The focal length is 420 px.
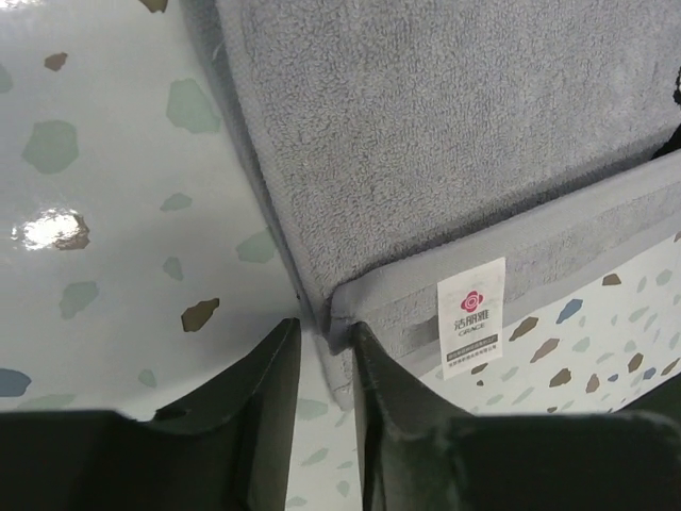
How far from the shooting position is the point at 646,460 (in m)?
0.03

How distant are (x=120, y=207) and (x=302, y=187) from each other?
0.168 feet

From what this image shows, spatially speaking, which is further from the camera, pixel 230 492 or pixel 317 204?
pixel 317 204

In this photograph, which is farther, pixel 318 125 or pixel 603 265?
pixel 603 265

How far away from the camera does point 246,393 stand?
0.271 ft

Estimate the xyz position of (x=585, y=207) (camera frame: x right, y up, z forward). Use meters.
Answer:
(0.102, 0.022, 0.177)

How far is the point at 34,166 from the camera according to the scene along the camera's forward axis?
0.335 feet

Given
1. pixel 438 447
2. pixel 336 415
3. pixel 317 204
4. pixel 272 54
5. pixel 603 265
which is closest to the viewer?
pixel 438 447

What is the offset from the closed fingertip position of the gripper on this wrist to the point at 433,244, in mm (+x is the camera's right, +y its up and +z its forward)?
(41, 30, 9)

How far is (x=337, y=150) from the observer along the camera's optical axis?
12.6cm

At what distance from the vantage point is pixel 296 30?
10.7 centimetres

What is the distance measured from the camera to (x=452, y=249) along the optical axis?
15.7 cm

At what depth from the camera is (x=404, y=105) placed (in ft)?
0.42

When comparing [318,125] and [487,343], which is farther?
[487,343]

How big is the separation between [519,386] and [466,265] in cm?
11.9

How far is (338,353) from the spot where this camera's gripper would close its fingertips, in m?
0.02

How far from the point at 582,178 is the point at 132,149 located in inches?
6.69

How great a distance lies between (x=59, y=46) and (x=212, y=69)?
0.03 m

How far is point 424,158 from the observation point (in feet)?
0.46

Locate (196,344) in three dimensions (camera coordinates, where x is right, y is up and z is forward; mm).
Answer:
(-52, -30, 143)

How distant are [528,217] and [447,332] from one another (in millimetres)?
58

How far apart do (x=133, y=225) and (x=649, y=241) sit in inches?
9.73

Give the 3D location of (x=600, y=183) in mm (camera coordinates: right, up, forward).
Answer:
(109, 32, 176)

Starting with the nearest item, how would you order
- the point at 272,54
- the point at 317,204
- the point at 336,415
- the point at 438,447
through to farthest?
the point at 438,447, the point at 272,54, the point at 317,204, the point at 336,415

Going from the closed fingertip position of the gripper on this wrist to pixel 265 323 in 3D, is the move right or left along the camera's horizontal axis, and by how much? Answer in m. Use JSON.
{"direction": "left", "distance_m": 0.022}

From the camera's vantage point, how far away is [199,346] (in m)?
0.14

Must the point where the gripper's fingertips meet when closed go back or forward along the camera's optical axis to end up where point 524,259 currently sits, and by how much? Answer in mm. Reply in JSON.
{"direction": "forward", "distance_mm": 32}
